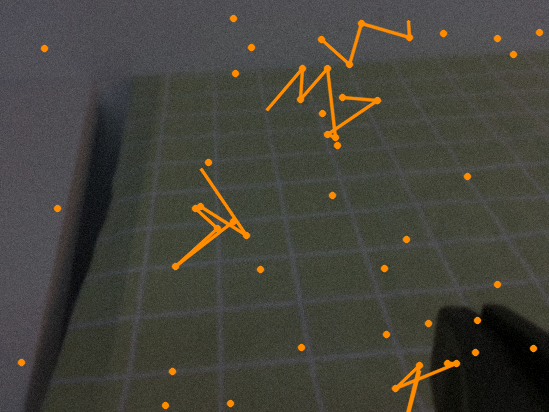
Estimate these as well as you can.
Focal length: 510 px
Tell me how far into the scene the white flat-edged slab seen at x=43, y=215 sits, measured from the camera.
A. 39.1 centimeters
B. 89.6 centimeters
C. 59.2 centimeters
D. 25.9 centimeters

A.

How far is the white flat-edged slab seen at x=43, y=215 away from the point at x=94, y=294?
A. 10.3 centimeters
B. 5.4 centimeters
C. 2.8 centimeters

A.

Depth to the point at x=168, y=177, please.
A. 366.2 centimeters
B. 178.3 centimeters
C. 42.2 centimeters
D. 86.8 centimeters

C.

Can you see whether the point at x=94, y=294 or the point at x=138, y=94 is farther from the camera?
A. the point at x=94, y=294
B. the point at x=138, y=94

B.

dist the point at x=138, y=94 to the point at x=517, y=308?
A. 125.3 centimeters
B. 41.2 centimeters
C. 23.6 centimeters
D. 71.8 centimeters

B.

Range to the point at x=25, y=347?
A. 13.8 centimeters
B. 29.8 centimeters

B.

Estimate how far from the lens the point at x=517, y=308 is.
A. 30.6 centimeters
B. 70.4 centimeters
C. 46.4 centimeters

A.

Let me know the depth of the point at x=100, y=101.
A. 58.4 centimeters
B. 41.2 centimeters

A.

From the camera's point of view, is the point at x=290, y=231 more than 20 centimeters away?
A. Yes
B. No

A.

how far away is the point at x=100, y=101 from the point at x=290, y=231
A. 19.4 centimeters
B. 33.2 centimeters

B.

